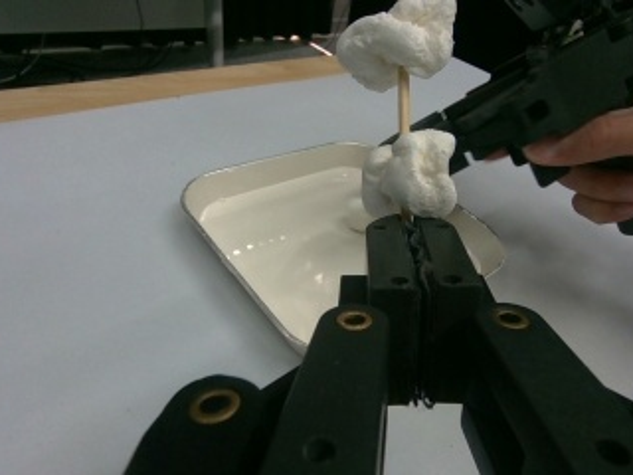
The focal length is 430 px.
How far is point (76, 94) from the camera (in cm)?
37.2
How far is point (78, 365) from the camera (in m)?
0.17
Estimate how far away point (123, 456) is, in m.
0.15
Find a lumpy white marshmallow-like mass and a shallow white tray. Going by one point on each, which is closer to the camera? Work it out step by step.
Lumpy white marshmallow-like mass: at (402, 36), depth: about 12.0 cm
Shallow white tray: at (268, 206), depth: about 26.7 cm
Depths: 12.0 < 26.7
Answer: lumpy white marshmallow-like mass
